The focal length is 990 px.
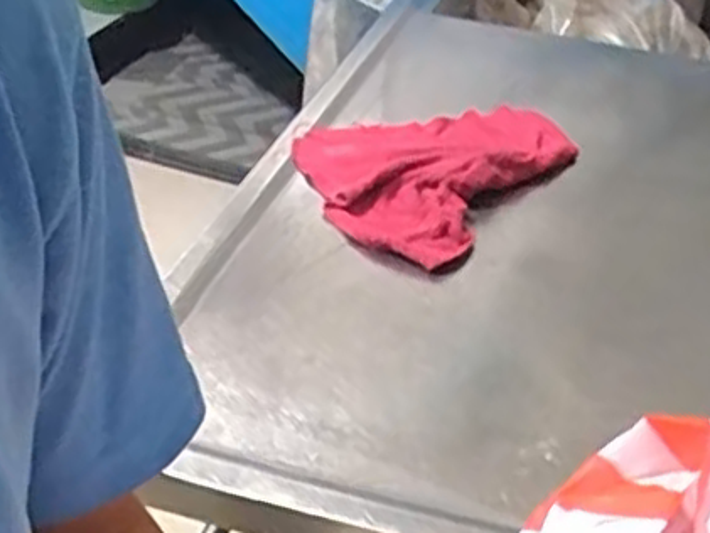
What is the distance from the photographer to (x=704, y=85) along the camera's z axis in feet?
3.97

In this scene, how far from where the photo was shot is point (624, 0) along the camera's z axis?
1551 mm

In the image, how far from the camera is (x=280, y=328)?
79.0 centimetres

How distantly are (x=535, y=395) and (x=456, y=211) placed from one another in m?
0.23

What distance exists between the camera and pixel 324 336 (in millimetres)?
789

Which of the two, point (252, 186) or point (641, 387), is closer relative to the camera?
point (641, 387)

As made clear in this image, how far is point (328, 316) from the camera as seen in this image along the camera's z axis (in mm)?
815

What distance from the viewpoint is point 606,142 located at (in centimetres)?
113.4

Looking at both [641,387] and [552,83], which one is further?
[552,83]

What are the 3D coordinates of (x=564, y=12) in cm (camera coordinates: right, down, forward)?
(33.3, -40.4, 157.1)

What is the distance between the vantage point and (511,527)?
0.64 m

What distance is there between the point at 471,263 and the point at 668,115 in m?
0.43

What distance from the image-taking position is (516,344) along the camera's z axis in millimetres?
804

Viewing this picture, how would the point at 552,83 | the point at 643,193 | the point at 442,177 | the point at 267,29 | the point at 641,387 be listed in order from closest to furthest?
the point at 641,387, the point at 442,177, the point at 643,193, the point at 552,83, the point at 267,29

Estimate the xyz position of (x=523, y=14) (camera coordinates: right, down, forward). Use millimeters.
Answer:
(273, -409, 1601)

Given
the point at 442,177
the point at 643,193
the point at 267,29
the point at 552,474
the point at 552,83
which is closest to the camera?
the point at 552,474

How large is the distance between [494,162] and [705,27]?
2.435 ft

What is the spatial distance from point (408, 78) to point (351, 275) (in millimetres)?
473

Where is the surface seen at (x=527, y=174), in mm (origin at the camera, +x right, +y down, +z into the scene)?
(169, -91, 973)

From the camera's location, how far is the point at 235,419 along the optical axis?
2.319ft

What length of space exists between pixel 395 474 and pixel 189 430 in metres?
0.28

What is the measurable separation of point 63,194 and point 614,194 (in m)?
0.84
